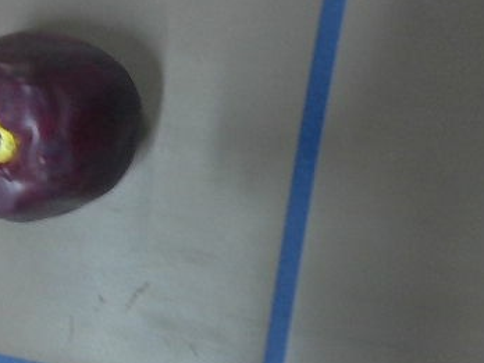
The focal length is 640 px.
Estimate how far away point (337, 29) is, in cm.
28.1
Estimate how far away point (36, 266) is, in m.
0.314
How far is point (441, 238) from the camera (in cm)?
29.3
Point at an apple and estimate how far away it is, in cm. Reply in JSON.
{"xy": [39, 117], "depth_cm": 22.5}
